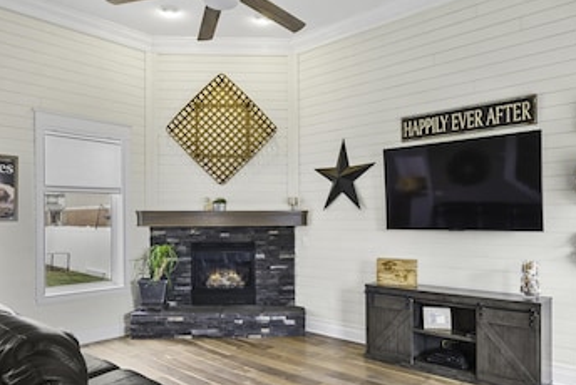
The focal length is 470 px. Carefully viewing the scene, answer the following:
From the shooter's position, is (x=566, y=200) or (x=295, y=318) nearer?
(x=566, y=200)

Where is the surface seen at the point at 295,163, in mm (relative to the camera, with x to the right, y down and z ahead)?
(88, -330, 5555)

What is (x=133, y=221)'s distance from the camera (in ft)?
17.3

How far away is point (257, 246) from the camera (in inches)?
217

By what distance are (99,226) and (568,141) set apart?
4.54 m

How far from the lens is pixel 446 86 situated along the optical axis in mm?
4350

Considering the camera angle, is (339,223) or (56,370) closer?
(56,370)

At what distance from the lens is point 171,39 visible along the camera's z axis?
5520mm

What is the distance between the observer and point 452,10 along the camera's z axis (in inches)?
171

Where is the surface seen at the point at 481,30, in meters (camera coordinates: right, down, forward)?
(1.67, -1.38, 4.15)

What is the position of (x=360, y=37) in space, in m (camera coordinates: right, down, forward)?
(0.77, -1.62, 5.06)

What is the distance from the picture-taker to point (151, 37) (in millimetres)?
5517

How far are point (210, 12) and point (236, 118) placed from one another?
7.19 feet

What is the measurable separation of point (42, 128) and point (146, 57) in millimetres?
1487

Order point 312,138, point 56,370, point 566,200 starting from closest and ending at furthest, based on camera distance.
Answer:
point 56,370 → point 566,200 → point 312,138

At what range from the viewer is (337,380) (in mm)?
3679

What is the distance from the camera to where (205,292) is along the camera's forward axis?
5.49 m

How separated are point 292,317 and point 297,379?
1.40m

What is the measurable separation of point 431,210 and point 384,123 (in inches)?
41.3

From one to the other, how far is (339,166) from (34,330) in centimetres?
400

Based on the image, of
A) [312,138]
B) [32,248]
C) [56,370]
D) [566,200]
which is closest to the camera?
[56,370]

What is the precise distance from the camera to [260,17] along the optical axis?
16.3 feet

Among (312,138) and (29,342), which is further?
(312,138)
